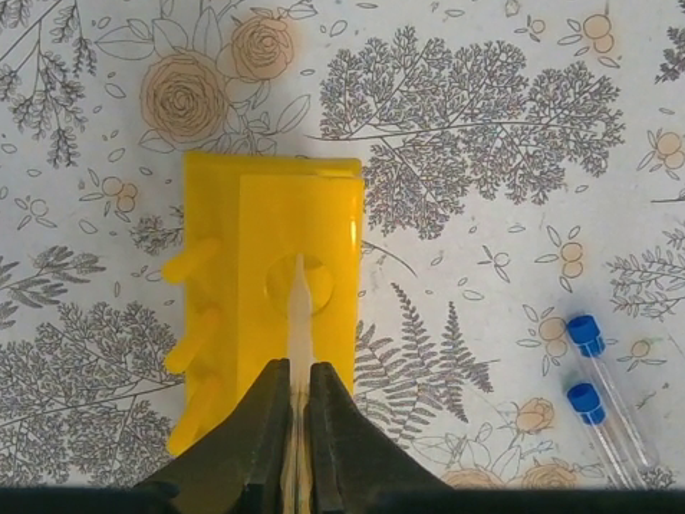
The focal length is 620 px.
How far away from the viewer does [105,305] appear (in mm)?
289

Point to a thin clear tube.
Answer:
(297,303)

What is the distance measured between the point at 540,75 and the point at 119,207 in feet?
0.640

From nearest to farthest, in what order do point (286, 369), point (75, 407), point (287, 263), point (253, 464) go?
point (253, 464) < point (286, 369) < point (287, 263) < point (75, 407)

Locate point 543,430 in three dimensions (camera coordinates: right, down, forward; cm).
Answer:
(9.8, 8.5, 30.1)

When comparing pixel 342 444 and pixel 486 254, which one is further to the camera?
pixel 486 254

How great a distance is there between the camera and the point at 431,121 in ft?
0.906

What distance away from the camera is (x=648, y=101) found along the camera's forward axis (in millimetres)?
276

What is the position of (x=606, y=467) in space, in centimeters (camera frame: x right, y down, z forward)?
(12.9, 10.4, 30.3)

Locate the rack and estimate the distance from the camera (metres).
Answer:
(252,231), 0.192 metres

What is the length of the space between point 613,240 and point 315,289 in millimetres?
162

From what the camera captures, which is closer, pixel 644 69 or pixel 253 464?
pixel 253 464

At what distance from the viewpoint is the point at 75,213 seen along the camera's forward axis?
281mm

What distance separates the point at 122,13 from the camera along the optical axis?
267 mm

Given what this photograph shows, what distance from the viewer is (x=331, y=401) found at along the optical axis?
0.112 meters

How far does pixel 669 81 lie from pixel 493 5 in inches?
3.25

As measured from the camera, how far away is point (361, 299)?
28.9 cm

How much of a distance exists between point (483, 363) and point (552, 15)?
6.13 inches

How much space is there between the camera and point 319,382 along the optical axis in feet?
0.406
